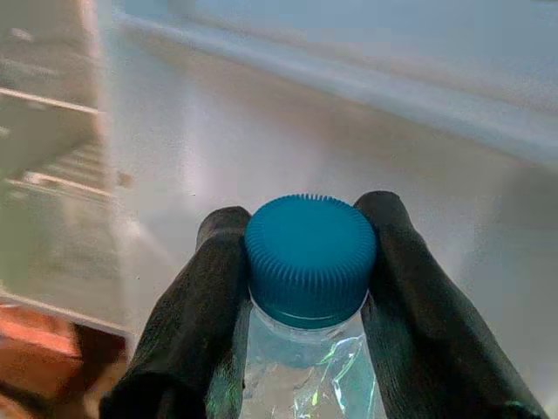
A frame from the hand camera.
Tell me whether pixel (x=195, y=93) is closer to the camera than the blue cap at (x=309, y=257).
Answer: No
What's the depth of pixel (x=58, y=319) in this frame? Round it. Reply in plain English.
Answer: Roughly 77 centimeters from the viewpoint.
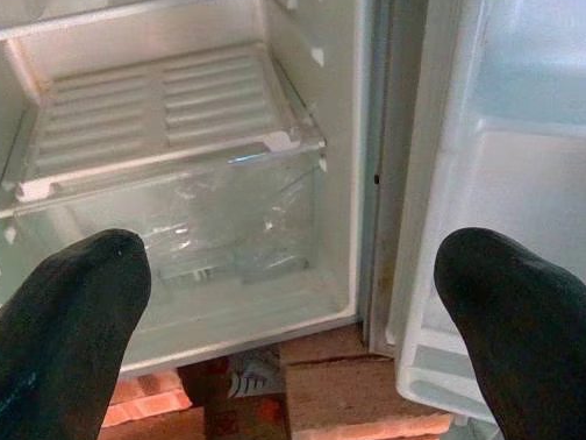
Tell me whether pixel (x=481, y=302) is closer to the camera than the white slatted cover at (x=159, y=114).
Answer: Yes
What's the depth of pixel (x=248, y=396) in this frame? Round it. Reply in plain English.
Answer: Roughly 82 centimeters from the viewpoint.
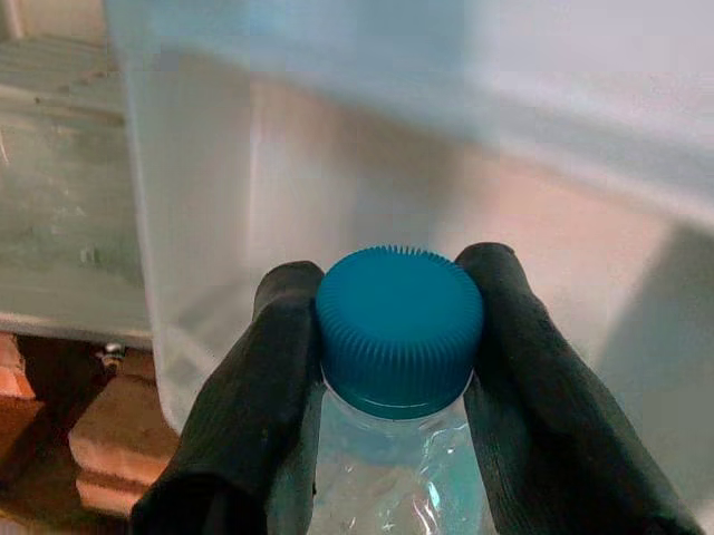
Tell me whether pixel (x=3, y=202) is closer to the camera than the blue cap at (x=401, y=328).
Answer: No
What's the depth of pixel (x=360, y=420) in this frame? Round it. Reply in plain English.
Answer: Roughly 9 centimeters from the viewpoint.
